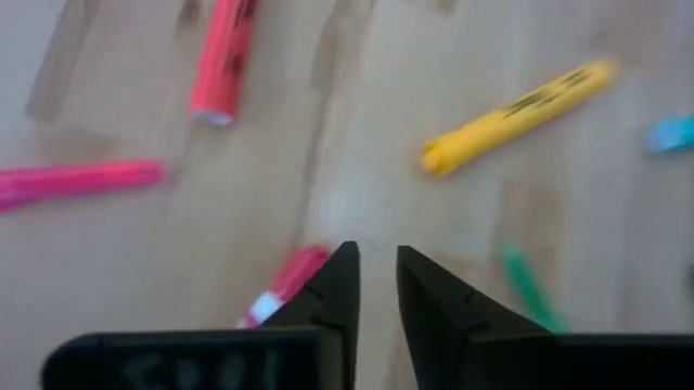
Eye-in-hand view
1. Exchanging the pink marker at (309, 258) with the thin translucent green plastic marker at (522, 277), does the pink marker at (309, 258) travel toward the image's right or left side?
Right
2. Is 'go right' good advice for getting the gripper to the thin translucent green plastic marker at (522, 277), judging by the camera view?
Yes
